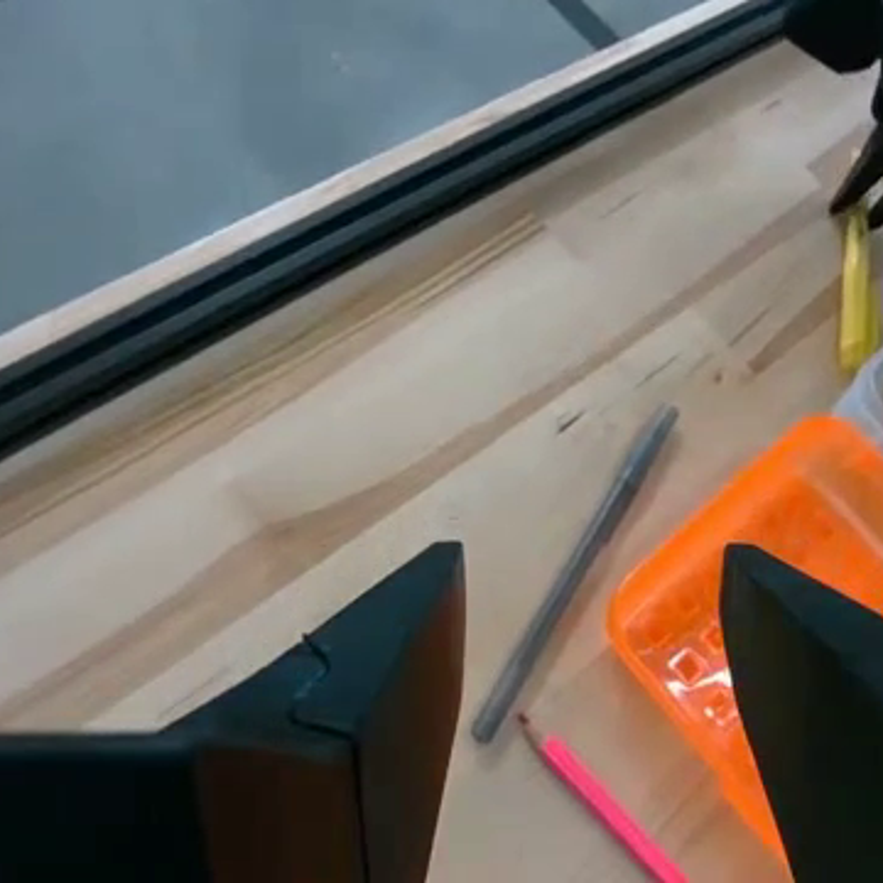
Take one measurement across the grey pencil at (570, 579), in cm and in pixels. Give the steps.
Actual span: about 15.3 cm
Endpoints: (478, 738), (671, 407)
Span in the image = sqrt((671 - 478)^2 + (738 - 407)^2) = 383 px
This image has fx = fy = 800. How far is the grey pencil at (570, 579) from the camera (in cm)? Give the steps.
Depth = focal length * actual span / span in the image = 800 * 15.3 / 383 = 32.0 cm
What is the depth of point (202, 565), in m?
0.276
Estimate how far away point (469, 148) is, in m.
0.358
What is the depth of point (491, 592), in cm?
29.4
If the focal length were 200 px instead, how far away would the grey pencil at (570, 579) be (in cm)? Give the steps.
Depth = focal length * actual span / span in the image = 200 * 15.3 / 383 = 8.0 cm
